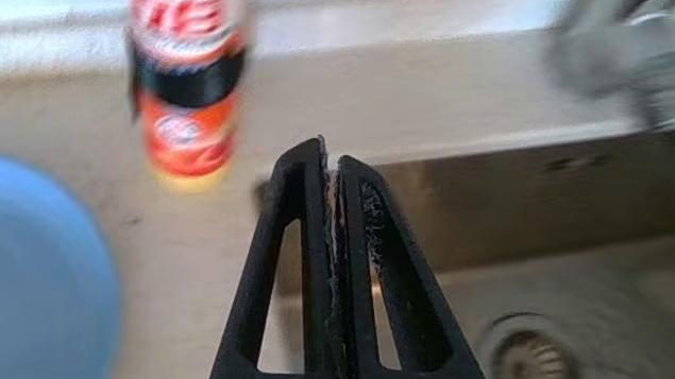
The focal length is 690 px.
- 3D dist the spot at (95, 192) to the spot at (38, 154): 4.8 cm
- 3D dist the spot at (69, 63) to the spot at (34, 177): 9.6 cm
- 3D dist the spot at (187, 66) to the spot at (207, 255): 13.0 cm
- distance camera to the spot at (69, 63): 45.9 cm
